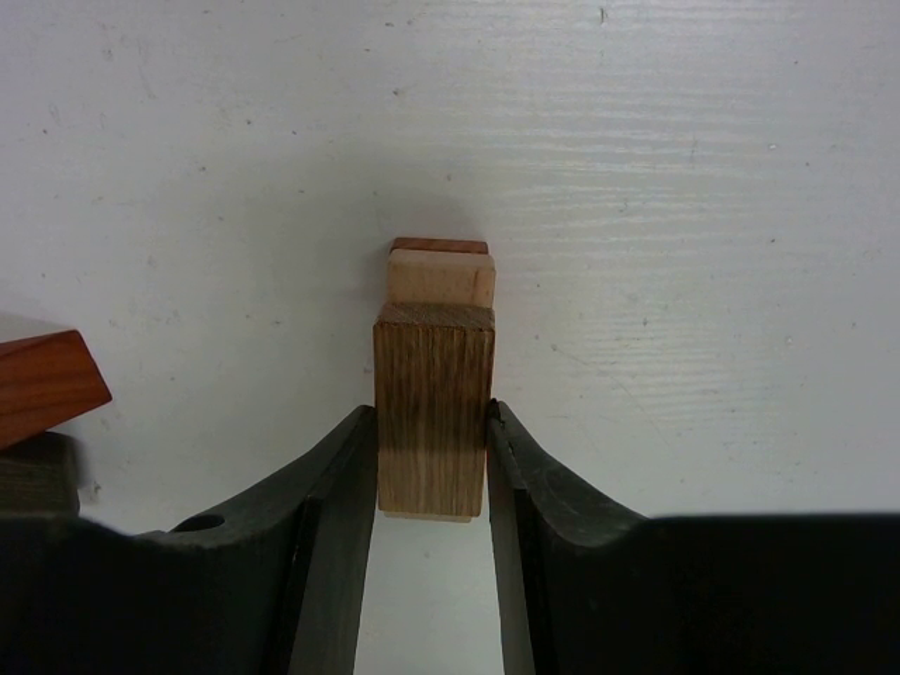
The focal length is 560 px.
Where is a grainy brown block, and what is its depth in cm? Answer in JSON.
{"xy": [432, 348], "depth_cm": 13.5}
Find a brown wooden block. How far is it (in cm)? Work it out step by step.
Location: (51, 380)
Opposite edges: (19, 341), (56, 423)
Span in pixels = sqrt((56 - 19)^2 + (423 - 341)^2) = 90 px
Actual span: about 3.1 cm
Depth = focal length * actual span / span in pixels = 560 * 3.1 / 90 = 19.3 cm
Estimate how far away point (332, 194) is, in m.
0.172
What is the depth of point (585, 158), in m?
0.165
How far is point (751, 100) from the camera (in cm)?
15.8
